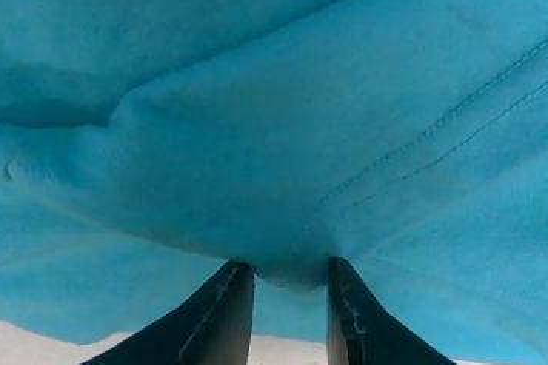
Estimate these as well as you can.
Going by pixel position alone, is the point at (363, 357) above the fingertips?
no
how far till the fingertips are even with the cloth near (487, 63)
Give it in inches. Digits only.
0.7
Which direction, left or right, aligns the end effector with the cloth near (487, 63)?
right
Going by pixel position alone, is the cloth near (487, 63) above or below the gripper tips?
above
